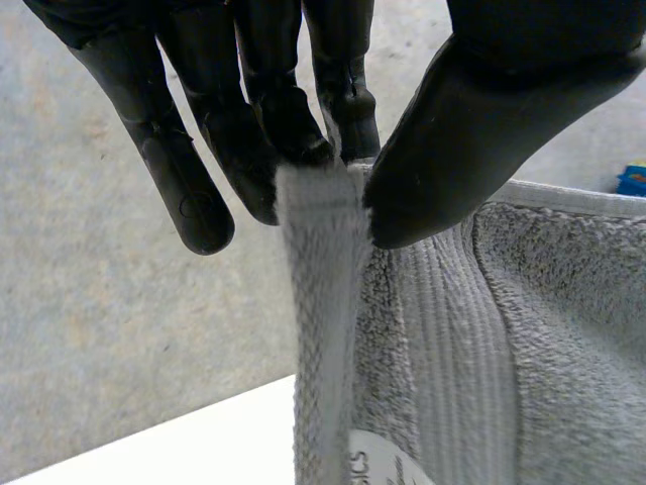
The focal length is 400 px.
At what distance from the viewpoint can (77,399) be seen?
0.50 m

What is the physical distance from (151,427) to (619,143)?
5.350 feet

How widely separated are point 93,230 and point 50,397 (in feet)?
0.69

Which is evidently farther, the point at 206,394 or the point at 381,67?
the point at 381,67

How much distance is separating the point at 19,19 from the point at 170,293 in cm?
38.3

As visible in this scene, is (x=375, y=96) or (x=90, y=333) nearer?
(x=90, y=333)

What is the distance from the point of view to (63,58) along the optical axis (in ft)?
1.64

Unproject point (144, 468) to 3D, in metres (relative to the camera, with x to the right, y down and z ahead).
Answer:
(-0.210, 0.261, 0.460)

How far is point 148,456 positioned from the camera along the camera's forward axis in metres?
0.48

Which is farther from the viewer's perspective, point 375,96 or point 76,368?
point 375,96

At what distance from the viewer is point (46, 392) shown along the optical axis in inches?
19.00

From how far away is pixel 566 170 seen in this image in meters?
1.18

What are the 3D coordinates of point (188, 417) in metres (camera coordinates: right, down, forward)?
(-0.192, 0.243, 0.557)

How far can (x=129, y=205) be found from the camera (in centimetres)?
53.8

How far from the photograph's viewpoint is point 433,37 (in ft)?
2.91

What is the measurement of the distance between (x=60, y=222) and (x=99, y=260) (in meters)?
0.07

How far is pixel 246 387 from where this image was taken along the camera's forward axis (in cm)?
62.0

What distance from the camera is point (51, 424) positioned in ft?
1.59

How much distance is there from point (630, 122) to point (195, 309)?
5.364ft

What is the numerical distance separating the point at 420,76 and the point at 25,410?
35.28 inches

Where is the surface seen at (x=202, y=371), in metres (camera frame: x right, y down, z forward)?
(-0.180, 0.186, 0.585)
